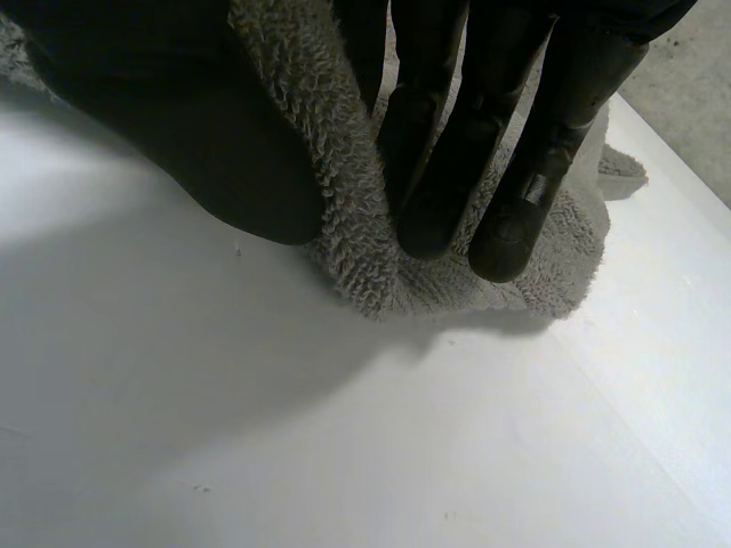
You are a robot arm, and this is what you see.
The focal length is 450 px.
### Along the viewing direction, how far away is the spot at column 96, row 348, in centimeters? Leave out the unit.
9.4

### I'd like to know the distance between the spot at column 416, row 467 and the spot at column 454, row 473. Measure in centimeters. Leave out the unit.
1.2

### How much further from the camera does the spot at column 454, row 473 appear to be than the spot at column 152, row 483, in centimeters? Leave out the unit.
3.4

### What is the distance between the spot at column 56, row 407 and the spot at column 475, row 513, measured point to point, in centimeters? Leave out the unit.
10.3

